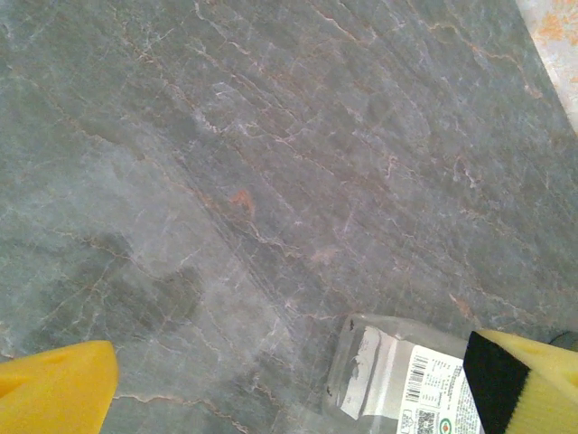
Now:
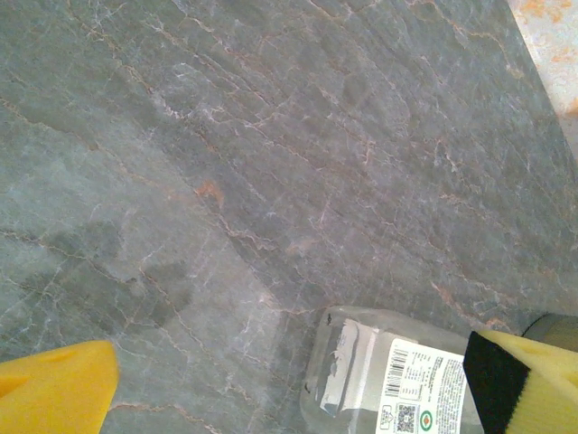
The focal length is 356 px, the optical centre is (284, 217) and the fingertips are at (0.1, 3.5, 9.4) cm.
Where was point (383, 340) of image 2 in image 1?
[404, 347]
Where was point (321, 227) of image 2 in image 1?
[345, 237]
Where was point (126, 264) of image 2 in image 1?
[166, 265]
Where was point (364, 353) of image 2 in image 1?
[385, 359]
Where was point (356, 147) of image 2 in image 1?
[378, 162]
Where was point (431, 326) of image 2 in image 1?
[449, 336]
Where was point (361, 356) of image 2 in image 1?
[382, 362]
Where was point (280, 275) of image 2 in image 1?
[305, 281]
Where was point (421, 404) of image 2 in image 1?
[440, 412]
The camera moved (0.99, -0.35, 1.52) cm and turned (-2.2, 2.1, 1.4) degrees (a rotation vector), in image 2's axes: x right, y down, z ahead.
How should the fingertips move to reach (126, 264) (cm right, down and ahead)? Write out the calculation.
Match in image 1: (166, 265)
Lens distortion: small
Corrected for the turn = (166, 265) rotated by (2.2, -2.1, -1.4) degrees = (153, 255)
Disparity in x = 153 − 126 = 27 px
Pixels from centre = 153 − 284 = -131 px
Depth = (focal length × move right − pixels from centre × move ahead) ÷ disparity = (356 × 0.99 − (-131) × 1.52) ÷ 27 = (352.44 − (-199.12)) ÷ 27 = 551.56 ÷ 27 = 20.4 cm
Right of the camera = (x − centre x) × depth ÷ focal length = (126 − 284) × 20.4 ÷ 356 = -9.1 cm
Down from the camera = (y − centre y) × depth ÷ focal length = (264 − 217) × 20.4 ÷ 356 = 2.7 cm
Offset = (right, down, depth) − fingertips = (-9.1, 2.7, 20.4) − (0.1, 3.5, 9.4) = (-9.2, -0.8, 11.0) cm
Is that point where the fingertips would close? no
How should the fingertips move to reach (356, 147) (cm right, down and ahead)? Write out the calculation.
Match in image 1: (378, 162)
Lens distortion: small
Corrected for the turn = (378, 162) rotated by (2.2, -2.1, -1.4) degrees = (363, 146)
Disparity in x = 363 − 356 = 7 px, too small to triangulate
Depth by eye ≈ 28.9 cm
Right of the camera = (x − centre x) × depth ÷ focal length = (356 − 284) × 28.9 ÷ 356 = 5.8 cm
Down from the camera = (y − centre y) × depth ÷ focal length = (147 − 217) × 28.9 ÷ 356 = -5.7 cm
Offset = (right, down, depth) − fingertips = (5.8, -5.7, 28.9) − (0.1, 3.5, 9.4) = (5.7, -9.2, 19.5) cm
Is that point where the fingertips would close? no
